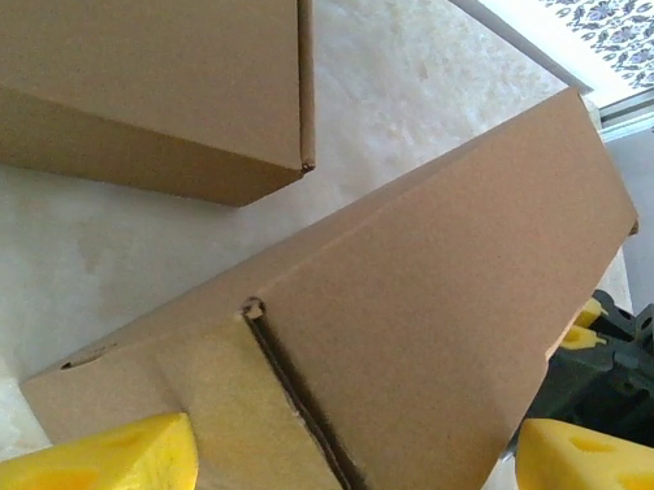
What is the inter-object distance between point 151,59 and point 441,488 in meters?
0.162

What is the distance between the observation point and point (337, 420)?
7.2 cm

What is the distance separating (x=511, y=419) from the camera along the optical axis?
0.317ft

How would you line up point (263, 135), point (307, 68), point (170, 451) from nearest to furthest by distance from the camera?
point (170, 451), point (263, 135), point (307, 68)

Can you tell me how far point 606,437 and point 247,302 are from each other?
6.0 centimetres

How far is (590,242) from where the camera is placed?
14.1 centimetres

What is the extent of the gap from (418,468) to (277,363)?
0.030 m

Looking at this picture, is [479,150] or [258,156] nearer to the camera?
[479,150]

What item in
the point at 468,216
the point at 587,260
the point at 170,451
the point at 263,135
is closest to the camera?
the point at 170,451

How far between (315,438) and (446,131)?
1.135 ft

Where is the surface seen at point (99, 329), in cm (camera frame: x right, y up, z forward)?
(-8.6, -3.2, 19.7)

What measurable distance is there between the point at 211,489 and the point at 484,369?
0.060 m

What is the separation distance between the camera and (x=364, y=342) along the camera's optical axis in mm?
80

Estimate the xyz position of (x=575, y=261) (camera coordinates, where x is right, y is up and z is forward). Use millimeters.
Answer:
(66, -4, 132)

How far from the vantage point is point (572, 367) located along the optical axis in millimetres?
172

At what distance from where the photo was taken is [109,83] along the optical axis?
0.549 feet

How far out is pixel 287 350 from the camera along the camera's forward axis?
0.229 feet

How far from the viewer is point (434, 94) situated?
38.4 cm

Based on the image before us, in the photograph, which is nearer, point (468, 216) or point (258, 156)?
point (468, 216)

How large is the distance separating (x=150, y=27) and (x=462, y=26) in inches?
12.92

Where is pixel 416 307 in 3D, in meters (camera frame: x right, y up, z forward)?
(0.016, -0.011, 0.089)

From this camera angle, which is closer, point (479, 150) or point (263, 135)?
point (479, 150)

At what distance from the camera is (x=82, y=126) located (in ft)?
0.552
